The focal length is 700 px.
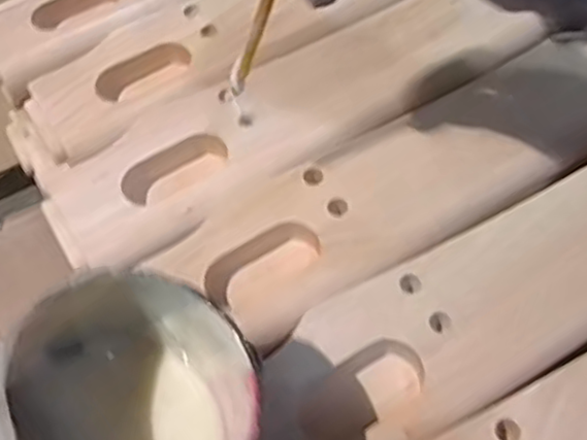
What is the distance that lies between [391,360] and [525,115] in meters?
0.150

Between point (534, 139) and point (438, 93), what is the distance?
0.058 metres

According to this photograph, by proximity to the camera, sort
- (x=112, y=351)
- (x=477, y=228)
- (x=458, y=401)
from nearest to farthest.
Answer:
(x=112, y=351) → (x=458, y=401) → (x=477, y=228)

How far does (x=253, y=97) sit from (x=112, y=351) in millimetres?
182

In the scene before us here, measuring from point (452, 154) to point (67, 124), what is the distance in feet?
0.688

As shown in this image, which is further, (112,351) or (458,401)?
(458,401)

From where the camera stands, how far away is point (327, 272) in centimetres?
33.5

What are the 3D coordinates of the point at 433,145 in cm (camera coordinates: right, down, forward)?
(7.4, -3.9, 36.7)

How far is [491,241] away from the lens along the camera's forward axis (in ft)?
1.104

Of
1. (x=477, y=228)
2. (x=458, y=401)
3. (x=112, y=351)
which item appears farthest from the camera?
(x=477, y=228)

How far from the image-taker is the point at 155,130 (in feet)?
1.264

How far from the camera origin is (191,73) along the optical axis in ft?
1.335

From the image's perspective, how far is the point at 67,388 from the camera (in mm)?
247

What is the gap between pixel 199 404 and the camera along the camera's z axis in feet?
0.825

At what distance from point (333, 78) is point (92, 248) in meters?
0.163

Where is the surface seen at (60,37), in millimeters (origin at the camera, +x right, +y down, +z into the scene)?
(-139, -110, 417)

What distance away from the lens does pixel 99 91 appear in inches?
15.77

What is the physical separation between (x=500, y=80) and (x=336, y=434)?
20.9cm

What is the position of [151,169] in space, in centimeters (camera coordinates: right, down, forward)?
(-7.8, -2.8, 38.5)

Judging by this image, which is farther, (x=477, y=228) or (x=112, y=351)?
(x=477, y=228)

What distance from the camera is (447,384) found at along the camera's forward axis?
300mm

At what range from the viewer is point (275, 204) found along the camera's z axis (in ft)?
1.158
